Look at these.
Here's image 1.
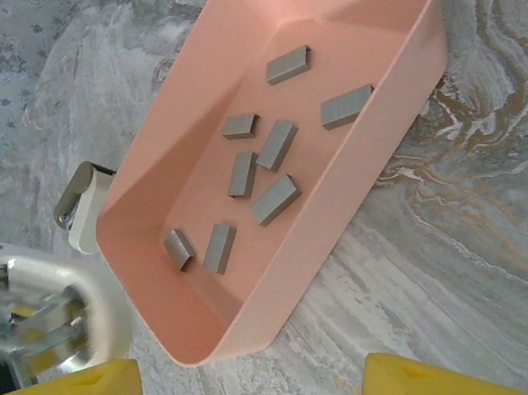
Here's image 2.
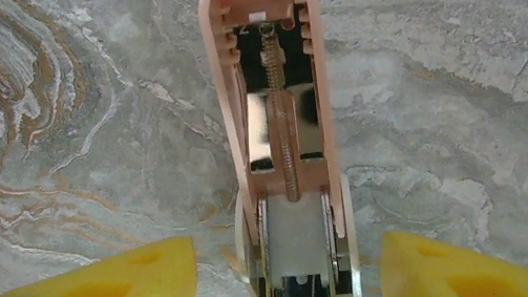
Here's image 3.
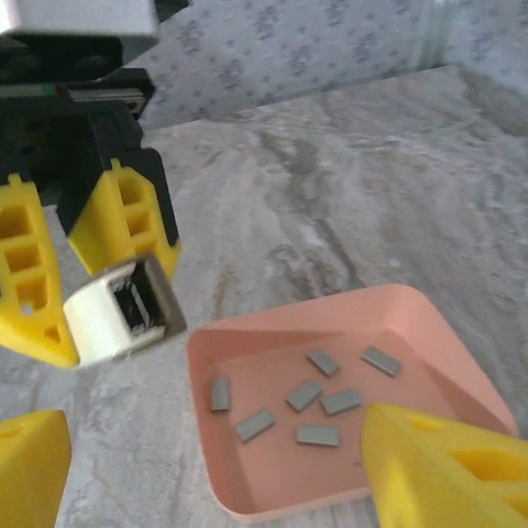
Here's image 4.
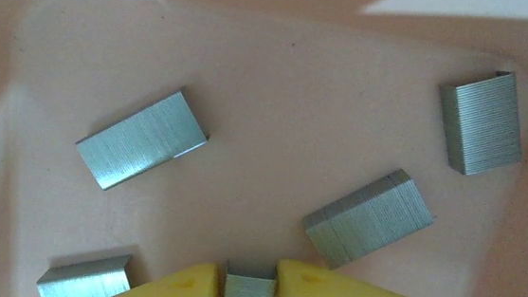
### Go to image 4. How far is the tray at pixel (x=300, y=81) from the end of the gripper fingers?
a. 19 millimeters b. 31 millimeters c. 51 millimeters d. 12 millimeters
c

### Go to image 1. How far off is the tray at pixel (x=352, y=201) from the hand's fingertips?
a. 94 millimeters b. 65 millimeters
a

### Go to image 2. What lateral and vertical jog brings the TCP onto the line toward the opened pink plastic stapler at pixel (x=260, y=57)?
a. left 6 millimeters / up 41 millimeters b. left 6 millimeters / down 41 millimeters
a

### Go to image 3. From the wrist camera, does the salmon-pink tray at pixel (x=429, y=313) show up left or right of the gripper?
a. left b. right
b

